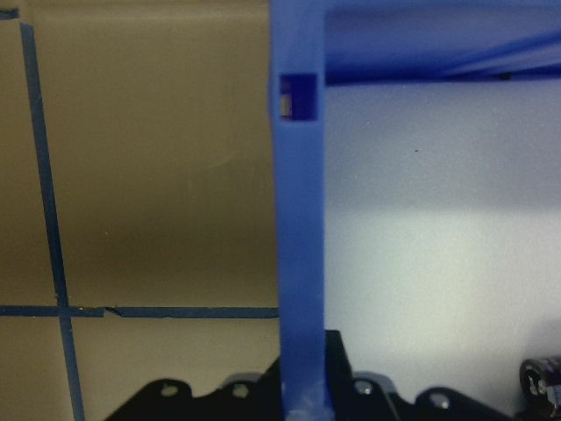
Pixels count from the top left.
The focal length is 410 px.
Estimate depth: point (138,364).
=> 0.356 m
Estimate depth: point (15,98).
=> 0.313 m
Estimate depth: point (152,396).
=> 0.108 m
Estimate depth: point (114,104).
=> 0.311 m
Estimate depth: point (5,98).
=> 0.313 m
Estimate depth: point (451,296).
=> 0.255 m
